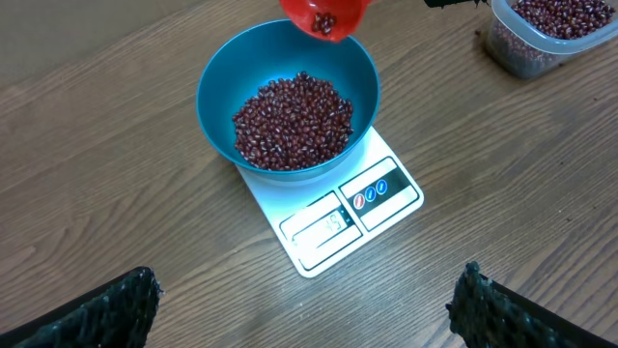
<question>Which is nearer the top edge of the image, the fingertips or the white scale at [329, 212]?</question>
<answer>the white scale at [329, 212]</answer>
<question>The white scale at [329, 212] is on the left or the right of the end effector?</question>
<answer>right</answer>
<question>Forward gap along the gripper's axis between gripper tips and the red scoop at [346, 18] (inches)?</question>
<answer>7.0 in</answer>
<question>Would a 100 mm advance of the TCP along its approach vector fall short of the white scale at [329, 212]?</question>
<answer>yep</answer>
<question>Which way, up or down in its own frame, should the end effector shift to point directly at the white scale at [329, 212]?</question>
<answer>down</answer>
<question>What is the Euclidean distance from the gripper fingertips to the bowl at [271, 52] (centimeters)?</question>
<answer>29.9 cm</answer>
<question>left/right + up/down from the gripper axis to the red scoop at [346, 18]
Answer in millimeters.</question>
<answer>right by 26 mm and up by 74 mm</answer>
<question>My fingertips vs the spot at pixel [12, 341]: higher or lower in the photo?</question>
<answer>higher</answer>
